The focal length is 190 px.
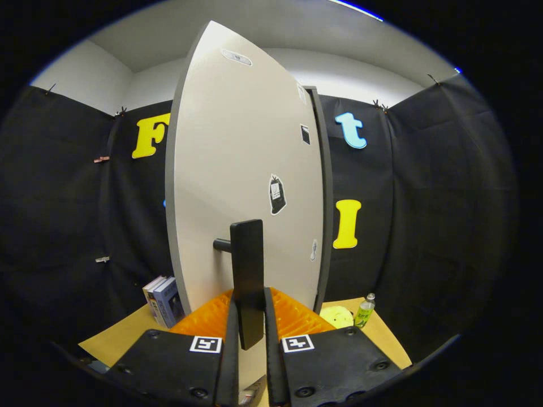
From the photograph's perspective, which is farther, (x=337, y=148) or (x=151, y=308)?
(x=337, y=148)

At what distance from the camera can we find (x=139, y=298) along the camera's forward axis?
0.82m

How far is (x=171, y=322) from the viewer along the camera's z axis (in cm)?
51.2

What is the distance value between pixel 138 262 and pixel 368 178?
1497mm

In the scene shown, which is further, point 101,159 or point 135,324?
point 101,159

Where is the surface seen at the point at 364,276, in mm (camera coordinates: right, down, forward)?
(623, 530, 1020)

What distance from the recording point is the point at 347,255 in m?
1.01

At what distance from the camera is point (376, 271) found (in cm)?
101.8

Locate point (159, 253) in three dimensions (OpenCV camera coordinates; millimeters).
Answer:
(-609, 314, 852)

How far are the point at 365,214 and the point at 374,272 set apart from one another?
461 mm

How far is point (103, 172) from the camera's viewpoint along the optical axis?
797mm

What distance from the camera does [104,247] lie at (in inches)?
30.10

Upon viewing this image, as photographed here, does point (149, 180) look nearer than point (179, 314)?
No

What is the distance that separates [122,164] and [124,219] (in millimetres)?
391

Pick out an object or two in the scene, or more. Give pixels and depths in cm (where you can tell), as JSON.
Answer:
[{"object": "small green bottle", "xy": [365, 311], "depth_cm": 53.8}, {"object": "room wall", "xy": [85, 76]}, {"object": "ceiling", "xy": [283, 22]}, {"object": "tan tabletop", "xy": [118, 336]}]

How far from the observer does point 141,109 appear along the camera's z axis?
86.2cm

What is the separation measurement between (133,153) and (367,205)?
1452 mm

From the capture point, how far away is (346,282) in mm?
1019
